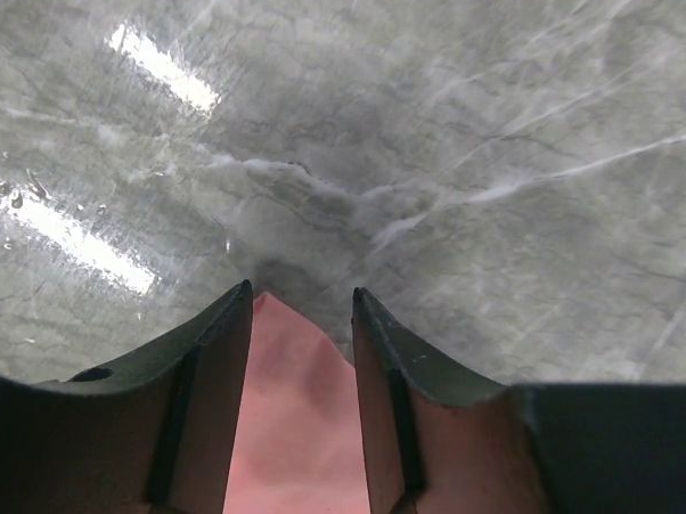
how far is the pink cloth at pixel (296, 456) away from the gripper tips
Roughly 0.072 m
